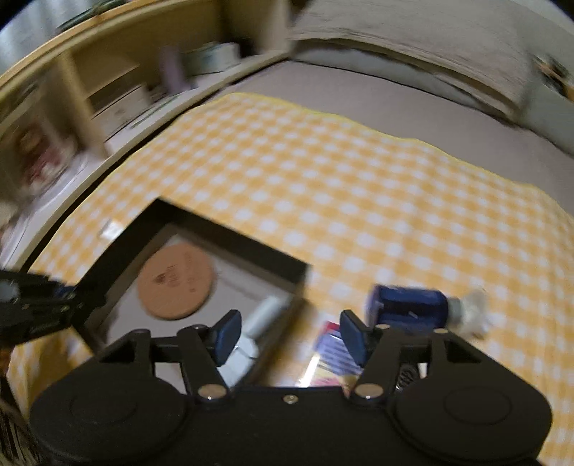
Input: If you measured straight from the point at (503, 309) to the point at (109, 357) with a ruler, what would you get in inches? A rough figure will do.
Output: Roughly 14 in in a straight line.
Input: Out of the point at (503, 309) and the point at (327, 157), which is closer in?
Output: That's the point at (503, 309).
Input: Quick one: depth of the point at (172, 118) in inches? A rough figure will do.
Output: Maybe 20 in.
Input: depth of the point at (158, 286)
Use inches. A rough figure will do.
Output: Around 11 in.
Input: Give the depth of the point at (282, 40) relative to the camera. Use inches. A rough figure will do.
Output: Close to 28 in.
Input: Which would the camera see as farther away: the point at (260, 63) or the point at (109, 357)?
Output: It's the point at (260, 63).
Input: Distance, the point at (327, 157) to the point at (282, 40) in inches? A rough figure will do.
Output: 25 in
Input: Q: distance between the point at (158, 286) and the point at (172, 118) in inches? A rough figure will do.
Output: It's about 17 in.
